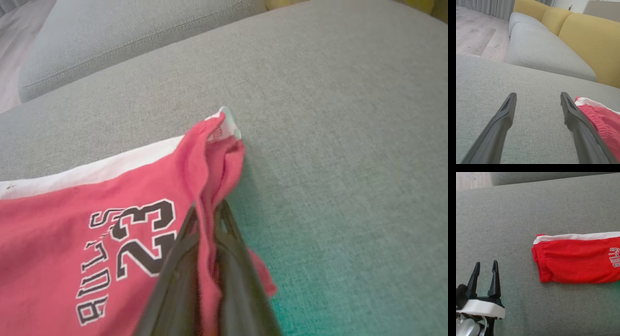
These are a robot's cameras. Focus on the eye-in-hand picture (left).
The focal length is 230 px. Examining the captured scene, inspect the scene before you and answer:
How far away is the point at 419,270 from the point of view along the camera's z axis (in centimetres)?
11.3

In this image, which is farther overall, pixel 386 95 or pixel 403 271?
pixel 386 95

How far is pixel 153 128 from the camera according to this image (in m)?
0.20

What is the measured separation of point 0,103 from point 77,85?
142.0 centimetres

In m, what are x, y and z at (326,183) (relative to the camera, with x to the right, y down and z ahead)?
(0.063, 0.010, 0.146)

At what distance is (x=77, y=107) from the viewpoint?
0.809 ft

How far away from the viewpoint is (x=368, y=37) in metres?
0.24

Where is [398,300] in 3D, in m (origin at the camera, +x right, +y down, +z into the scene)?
(0.083, 0.063, 0.108)

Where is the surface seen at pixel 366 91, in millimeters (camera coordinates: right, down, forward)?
(110, -59, 188)

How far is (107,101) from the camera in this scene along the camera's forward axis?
9.48 inches

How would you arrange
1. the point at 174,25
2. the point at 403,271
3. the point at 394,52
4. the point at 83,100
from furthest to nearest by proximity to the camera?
1. the point at 174,25
2. the point at 83,100
3. the point at 394,52
4. the point at 403,271

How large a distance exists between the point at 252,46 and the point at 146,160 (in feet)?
0.60

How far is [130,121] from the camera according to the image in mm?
210

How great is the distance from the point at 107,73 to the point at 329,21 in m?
0.27

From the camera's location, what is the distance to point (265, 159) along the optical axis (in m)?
0.16

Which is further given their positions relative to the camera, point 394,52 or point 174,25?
point 174,25

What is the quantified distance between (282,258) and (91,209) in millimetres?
115

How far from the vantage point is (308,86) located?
0.660 ft

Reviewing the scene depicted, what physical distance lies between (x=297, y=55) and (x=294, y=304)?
0.21 m

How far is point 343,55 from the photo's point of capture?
22.2cm

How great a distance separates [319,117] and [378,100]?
46mm

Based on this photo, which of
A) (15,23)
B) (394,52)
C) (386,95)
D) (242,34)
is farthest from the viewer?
(15,23)

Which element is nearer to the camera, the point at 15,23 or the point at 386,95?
the point at 386,95
